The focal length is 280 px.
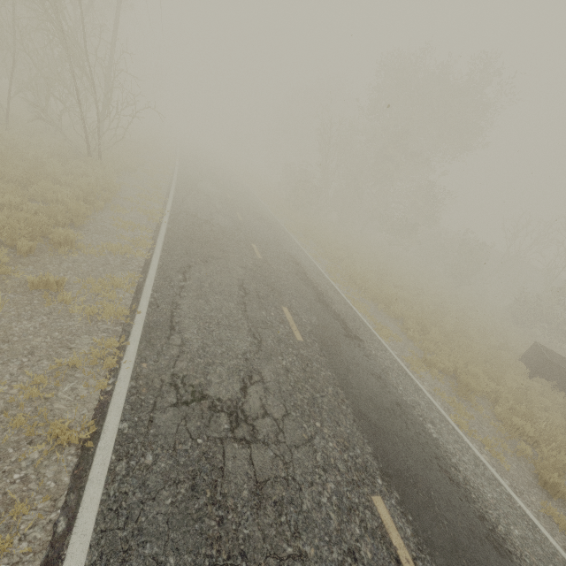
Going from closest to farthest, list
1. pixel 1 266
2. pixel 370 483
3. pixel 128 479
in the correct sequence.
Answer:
pixel 128 479 → pixel 370 483 → pixel 1 266

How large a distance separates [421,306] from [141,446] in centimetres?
1529

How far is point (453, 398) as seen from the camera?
8.11m

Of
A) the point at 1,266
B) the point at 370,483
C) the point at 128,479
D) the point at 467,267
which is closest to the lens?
the point at 128,479

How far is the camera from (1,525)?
261 cm

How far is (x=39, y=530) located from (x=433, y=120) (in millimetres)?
33338

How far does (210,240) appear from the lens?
35.1 ft

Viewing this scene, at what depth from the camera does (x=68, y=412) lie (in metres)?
3.67

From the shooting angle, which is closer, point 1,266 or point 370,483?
point 370,483

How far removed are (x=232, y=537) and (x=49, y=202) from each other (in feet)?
32.2

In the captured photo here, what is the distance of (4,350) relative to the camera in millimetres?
4062

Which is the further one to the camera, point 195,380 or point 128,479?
point 195,380

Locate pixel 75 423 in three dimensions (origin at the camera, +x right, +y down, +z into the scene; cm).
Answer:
(-263, 178, 358)

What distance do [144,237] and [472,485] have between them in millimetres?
10292

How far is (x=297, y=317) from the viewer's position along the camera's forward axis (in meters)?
8.10

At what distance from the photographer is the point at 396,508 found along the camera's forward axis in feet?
13.4

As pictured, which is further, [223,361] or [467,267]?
[467,267]

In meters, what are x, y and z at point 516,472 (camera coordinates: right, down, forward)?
(5.33, 4.34, 6.47)

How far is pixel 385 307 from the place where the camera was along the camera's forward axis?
13.1 metres

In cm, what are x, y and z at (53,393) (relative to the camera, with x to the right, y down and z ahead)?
(-303, 146, 374)

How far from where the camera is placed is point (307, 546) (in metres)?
3.23

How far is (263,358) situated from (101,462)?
124 inches
